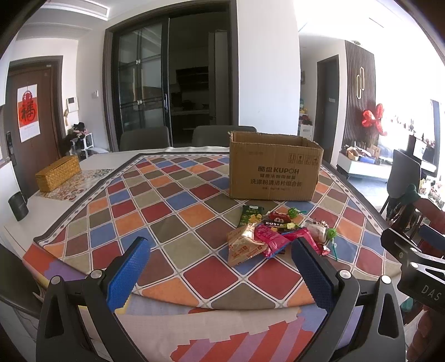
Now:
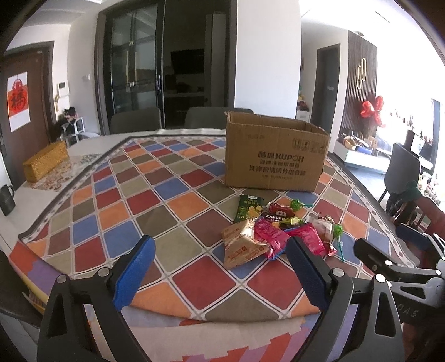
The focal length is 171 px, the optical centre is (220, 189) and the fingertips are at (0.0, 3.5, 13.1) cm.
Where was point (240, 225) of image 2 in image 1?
[241, 229]
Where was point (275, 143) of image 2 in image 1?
[273, 158]
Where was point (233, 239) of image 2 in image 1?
[235, 240]
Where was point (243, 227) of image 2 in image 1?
[244, 230]
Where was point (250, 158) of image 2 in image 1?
[251, 173]
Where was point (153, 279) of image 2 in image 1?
[166, 275]
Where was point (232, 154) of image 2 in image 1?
[235, 170]
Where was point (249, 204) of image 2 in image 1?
[250, 212]
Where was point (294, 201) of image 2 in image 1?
[291, 209]
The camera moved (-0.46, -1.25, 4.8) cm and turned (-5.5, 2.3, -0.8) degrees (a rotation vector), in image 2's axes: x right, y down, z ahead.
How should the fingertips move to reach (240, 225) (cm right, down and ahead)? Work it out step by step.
Match in image 1: (241, 229)
Lens distortion: small
Without the rotation = (241, 229) rotated by (5.5, -2.3, 0.8) degrees = (233, 212)
Shift in y = 212 − 225 = -13 px
Pixels from centre = 212 − 189 = 23 px
Depth = (focal length × move down − pixels from centre × move ahead) / shift = (171 × (-1.25) − 23 × 4.8) / (-13) = (-213.75 − 110.4) / (-13) = -324.15 / (-13) = 24.9 cm
Right of the camera ≈ 3.0 cm
Down from the camera ≈ 5.4 cm
Offset = (right, down, depth) − fingertips = (3.0, 5.4, 24.9) − (0.0, 3.5, 13.1) = (3.0, 1.9, 11.8) cm
Would closing now pinch that exact spot? no
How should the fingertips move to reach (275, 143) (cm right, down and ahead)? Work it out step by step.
Match in image 1: (273, 158)
Lens distortion: small
Without the rotation = (273, 158) rotated by (5.5, -2.3, 0.8) degrees = (267, 142)
Shift in x = 267 − 275 = -8 px, too small to triangulate
Estimated depth ≈ 32.4 cm
Right of the camera ≈ 11.2 cm
Down from the camera ≈ -9.2 cm
Offset = (right, down, depth) − fingertips = (11.2, -9.2, 32.4) − (0.0, 3.5, 13.1) = (11.2, -12.7, 19.3) cm
Would closing now pinch that exact spot? no
